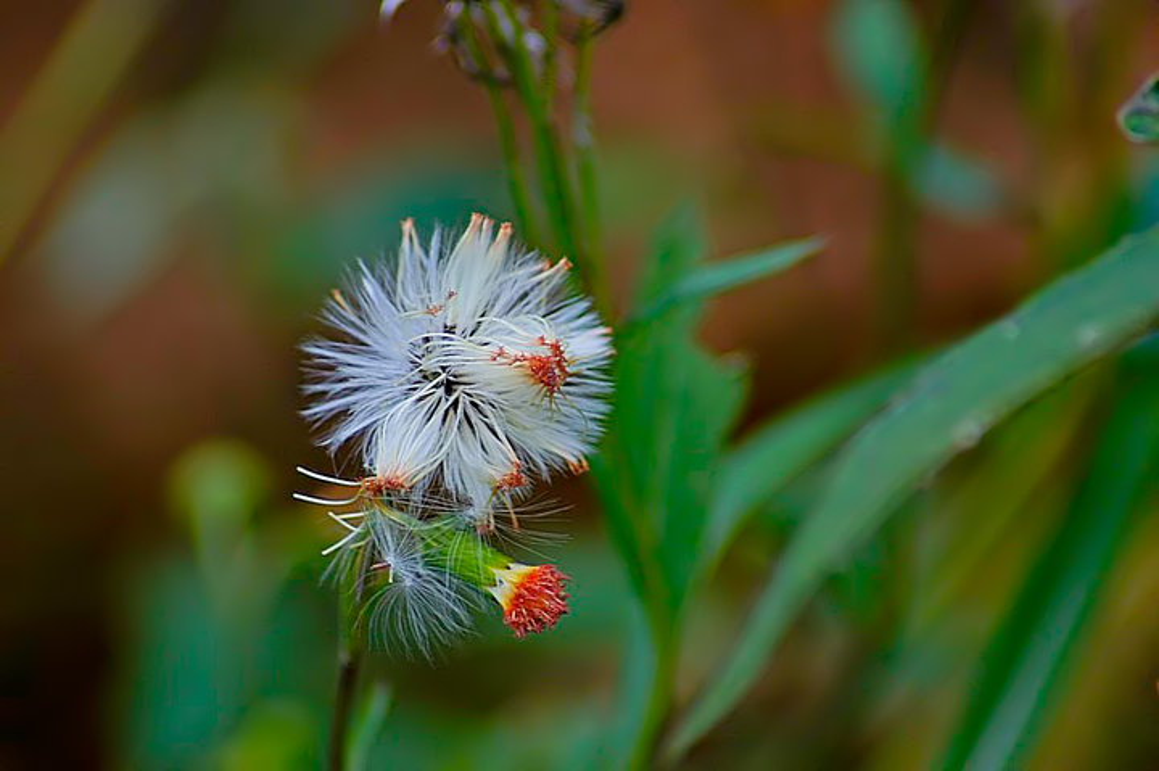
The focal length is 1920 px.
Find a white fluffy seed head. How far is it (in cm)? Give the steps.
Pixel: (462, 369)
Edge pixels: (308, 369), (604, 372)
Span in pixels = sqrt((604 - 308)^2 + (372 - 369)^2) = 296 px
Actual span ≈ 2.4 cm
Depth = focal length * actual span / span in pixels = 1920 * 2.4 / 296 = 15.6 cm
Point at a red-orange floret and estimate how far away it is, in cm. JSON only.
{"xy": [536, 601], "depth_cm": 14.7}
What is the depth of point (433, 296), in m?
0.16
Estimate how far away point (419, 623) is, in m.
0.15
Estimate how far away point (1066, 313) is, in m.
0.16
